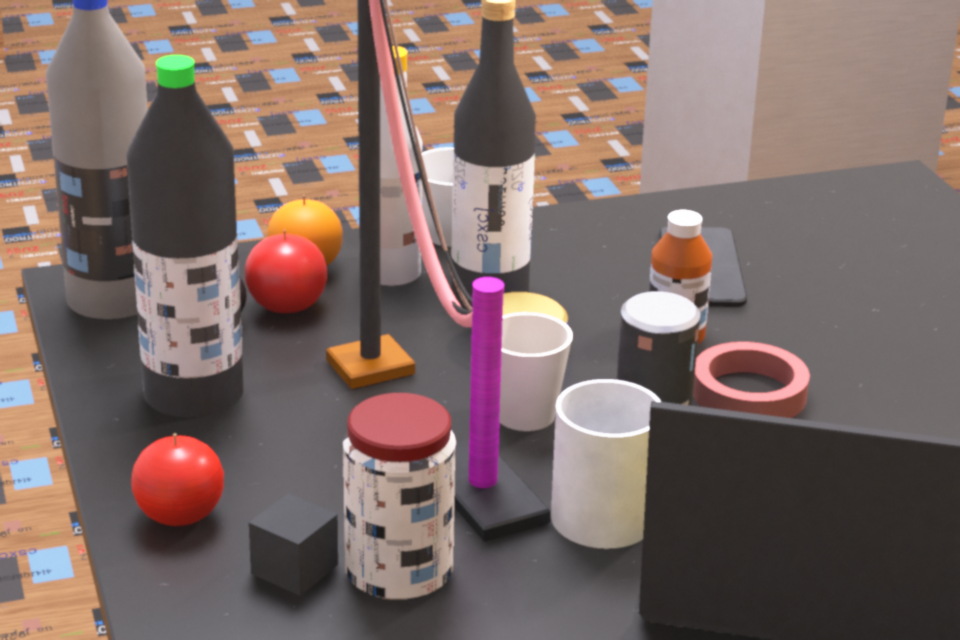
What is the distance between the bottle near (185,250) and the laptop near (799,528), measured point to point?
About 57 cm
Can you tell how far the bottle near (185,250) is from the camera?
About 163 cm
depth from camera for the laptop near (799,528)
About 138 cm
